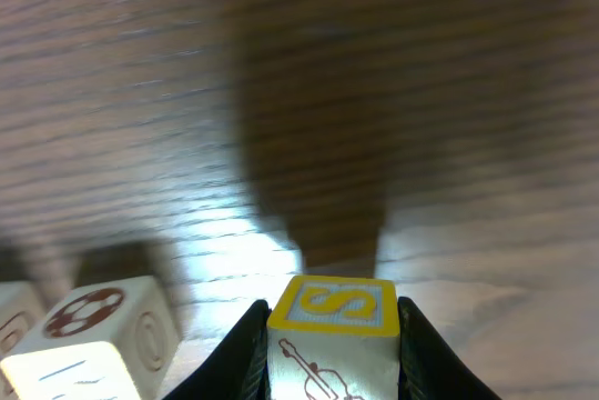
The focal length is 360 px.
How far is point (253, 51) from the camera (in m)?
0.096
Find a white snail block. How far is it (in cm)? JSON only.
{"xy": [94, 353], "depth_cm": 9.3}
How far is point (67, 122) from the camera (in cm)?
10.1
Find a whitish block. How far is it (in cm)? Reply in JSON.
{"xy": [334, 318], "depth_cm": 8.1}
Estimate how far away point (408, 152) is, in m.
0.108
